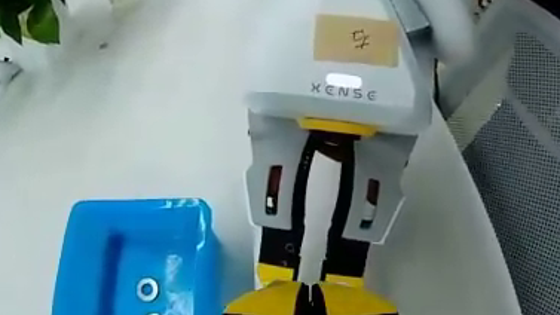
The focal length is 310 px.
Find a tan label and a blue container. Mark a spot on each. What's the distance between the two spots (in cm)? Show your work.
Tan label: pixel (346, 39), depth ~ 9.0 cm
Blue container: pixel (121, 244), depth ~ 22.9 cm
Offset across the image ~ 21.2 cm
Depth offset = 22.9 - 9.0 = 13.9 cm
Straight-line distance = sqrt(offset across the image**2 + depth offset**2) = sqrt(21.2**2 + 13.9**2) = 25.4 cm
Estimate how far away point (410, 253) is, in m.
0.23
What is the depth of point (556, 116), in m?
0.23
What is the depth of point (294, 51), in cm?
9.2
